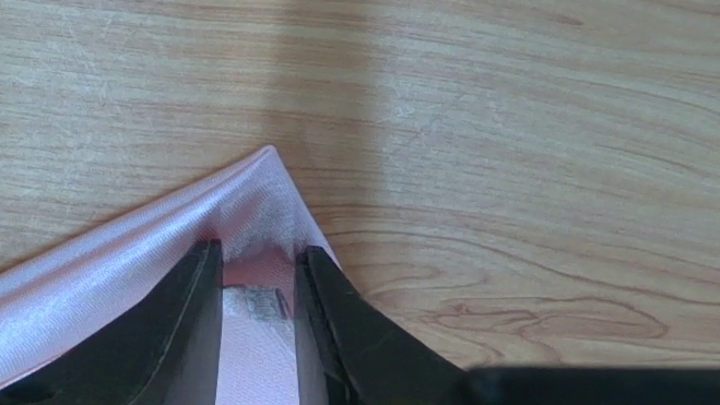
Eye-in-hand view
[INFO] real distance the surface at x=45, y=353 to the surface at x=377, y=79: 10.1 cm.
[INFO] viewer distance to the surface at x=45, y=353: 16.1 cm.
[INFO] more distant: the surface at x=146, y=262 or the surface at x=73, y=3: The surface at x=146, y=262.
